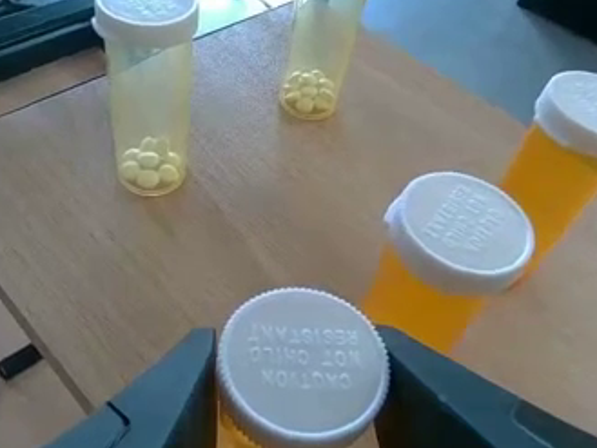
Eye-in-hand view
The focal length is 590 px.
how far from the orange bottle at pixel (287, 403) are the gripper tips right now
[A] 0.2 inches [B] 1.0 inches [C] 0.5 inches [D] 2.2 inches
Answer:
B
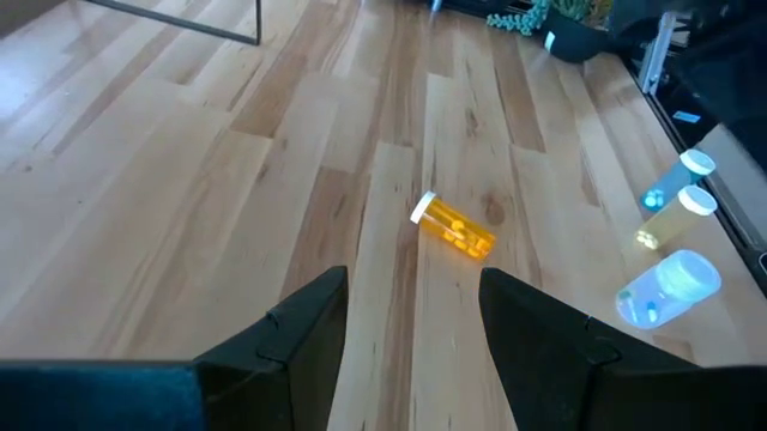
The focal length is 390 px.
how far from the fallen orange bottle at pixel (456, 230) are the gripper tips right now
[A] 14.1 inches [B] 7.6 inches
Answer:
B
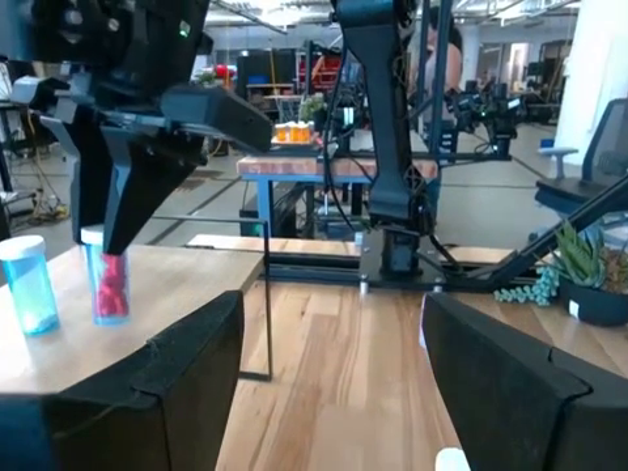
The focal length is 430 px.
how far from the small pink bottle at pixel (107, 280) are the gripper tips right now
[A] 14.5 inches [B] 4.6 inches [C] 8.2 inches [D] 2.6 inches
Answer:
C
